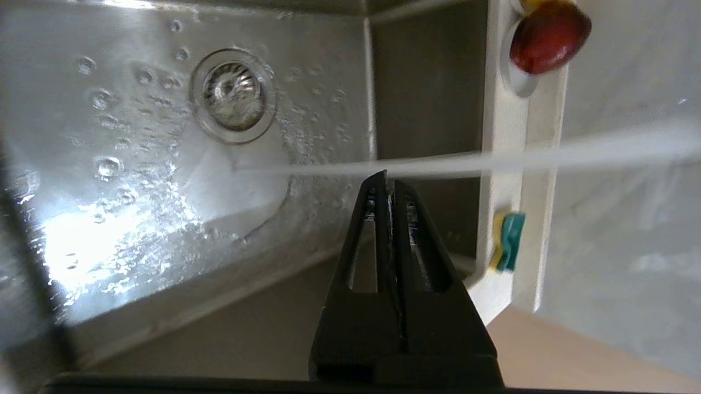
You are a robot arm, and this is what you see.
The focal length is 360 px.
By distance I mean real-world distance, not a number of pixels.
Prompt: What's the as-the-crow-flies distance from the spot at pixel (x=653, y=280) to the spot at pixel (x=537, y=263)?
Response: about 5.9 inches

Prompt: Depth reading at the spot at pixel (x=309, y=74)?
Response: about 21.6 inches

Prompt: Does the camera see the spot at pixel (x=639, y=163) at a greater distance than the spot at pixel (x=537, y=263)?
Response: no

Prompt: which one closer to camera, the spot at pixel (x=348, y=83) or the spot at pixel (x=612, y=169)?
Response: the spot at pixel (x=612, y=169)

